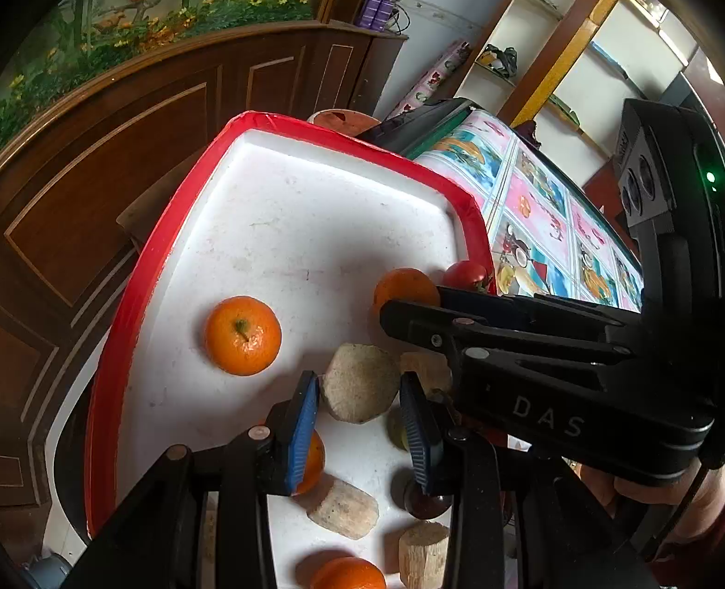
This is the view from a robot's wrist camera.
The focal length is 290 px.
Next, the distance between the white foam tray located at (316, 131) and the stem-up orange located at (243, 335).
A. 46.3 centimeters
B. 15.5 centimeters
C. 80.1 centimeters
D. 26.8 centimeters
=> B.
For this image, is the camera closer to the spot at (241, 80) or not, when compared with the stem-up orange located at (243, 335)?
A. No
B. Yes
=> A.
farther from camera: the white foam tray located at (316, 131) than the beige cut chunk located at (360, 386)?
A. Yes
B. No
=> A.
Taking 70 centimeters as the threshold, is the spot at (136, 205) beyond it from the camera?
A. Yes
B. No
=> B.
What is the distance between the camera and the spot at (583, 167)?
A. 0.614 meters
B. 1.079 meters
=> B.
